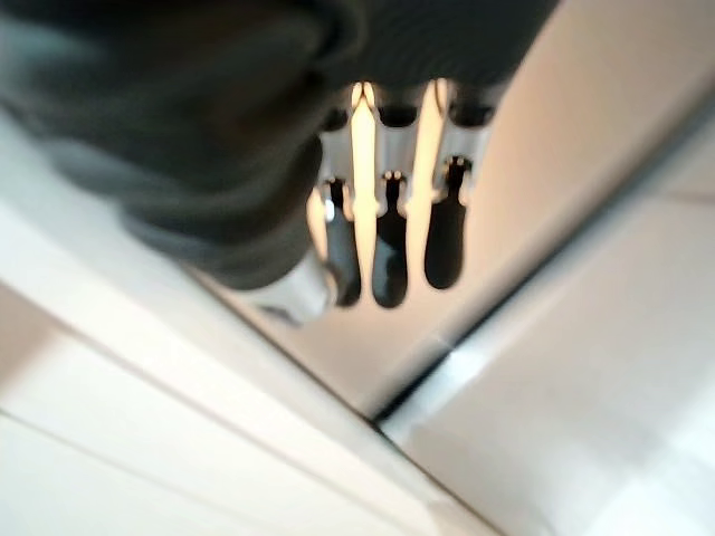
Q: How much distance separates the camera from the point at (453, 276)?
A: About 15.6 centimeters
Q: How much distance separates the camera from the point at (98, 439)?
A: About 16.0 centimeters
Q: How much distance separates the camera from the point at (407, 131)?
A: About 12.7 centimeters
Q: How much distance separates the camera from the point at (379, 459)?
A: About 25.9 centimeters
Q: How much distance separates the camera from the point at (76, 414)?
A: About 15.2 centimeters
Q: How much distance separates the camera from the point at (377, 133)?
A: About 13.2 centimeters
